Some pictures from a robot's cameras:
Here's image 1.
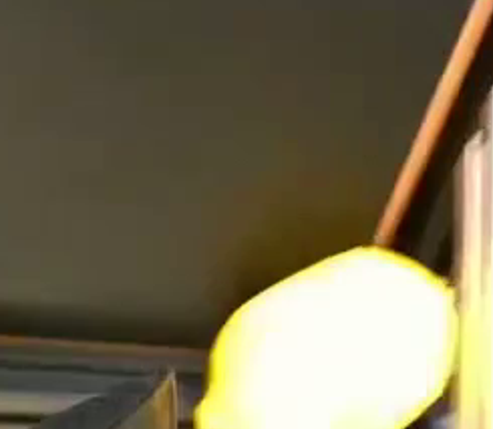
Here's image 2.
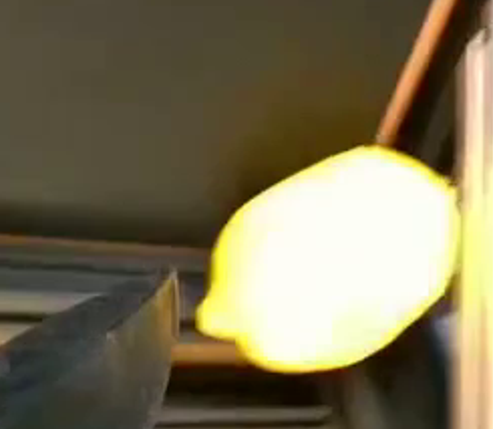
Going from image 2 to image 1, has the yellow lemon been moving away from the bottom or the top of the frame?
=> The top
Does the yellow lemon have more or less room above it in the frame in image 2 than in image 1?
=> Less
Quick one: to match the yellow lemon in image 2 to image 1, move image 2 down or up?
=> Down
